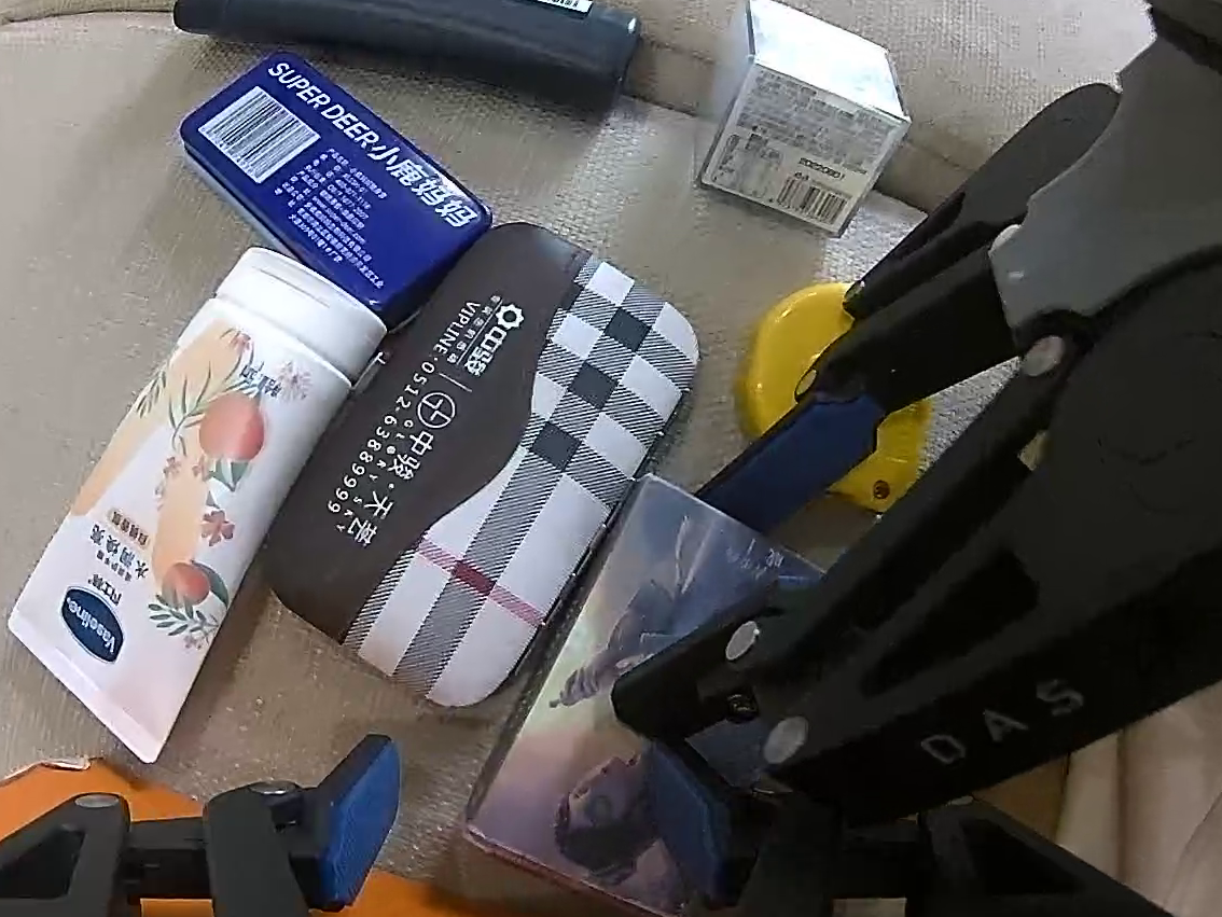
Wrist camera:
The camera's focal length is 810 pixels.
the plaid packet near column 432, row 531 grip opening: 6.1 cm.
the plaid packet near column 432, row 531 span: 10.3 cm.
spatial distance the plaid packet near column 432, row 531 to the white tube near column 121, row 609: 8.1 cm.
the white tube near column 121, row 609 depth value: 17.8 cm.
